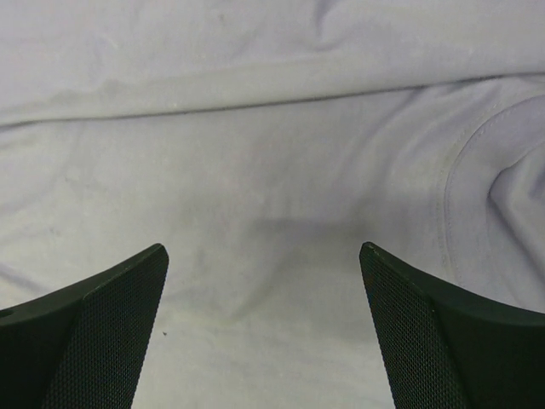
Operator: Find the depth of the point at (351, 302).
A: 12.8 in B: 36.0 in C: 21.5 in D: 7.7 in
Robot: D
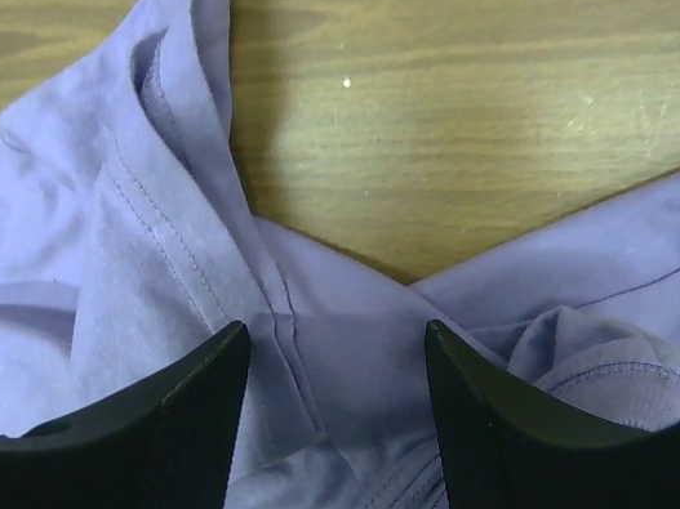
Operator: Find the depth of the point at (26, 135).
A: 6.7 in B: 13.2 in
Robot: A
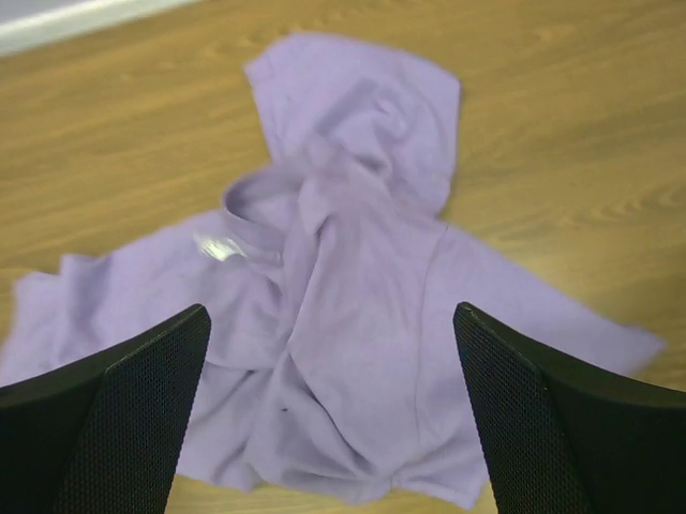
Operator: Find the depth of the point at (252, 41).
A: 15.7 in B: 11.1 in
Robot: A
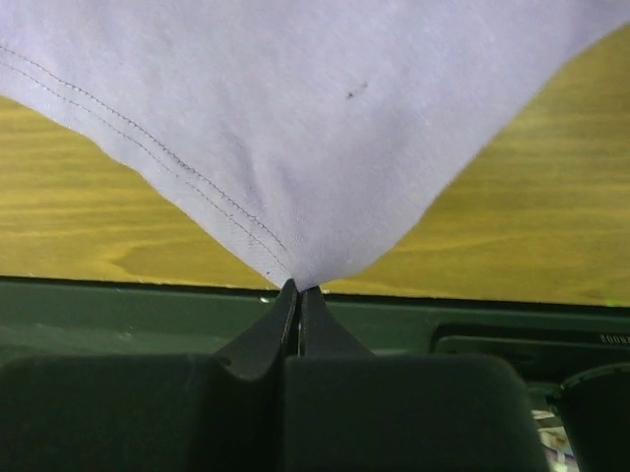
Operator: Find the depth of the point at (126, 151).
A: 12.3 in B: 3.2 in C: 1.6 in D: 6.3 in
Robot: D
